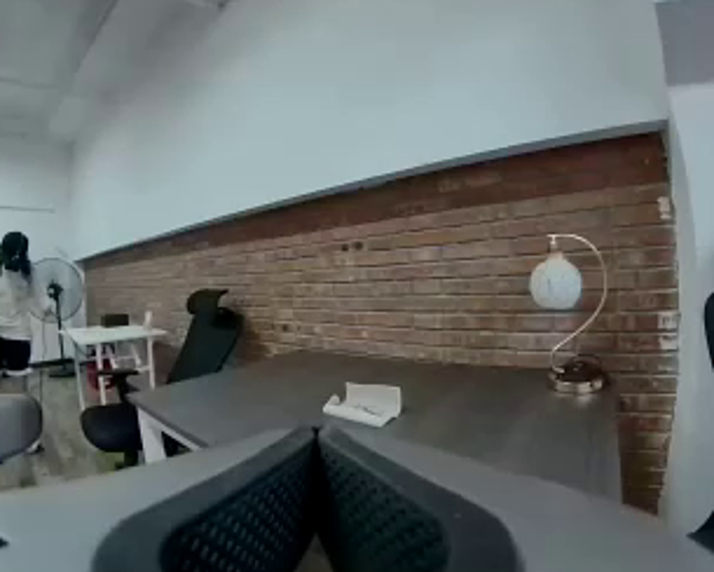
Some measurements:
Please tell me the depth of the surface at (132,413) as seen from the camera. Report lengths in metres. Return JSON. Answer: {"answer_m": 1.41}
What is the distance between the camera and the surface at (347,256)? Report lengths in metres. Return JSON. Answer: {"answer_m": 1.46}
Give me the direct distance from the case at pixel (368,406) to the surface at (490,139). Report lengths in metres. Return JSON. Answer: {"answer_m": 0.82}
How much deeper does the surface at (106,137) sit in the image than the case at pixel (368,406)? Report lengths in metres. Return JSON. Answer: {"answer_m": 2.07}
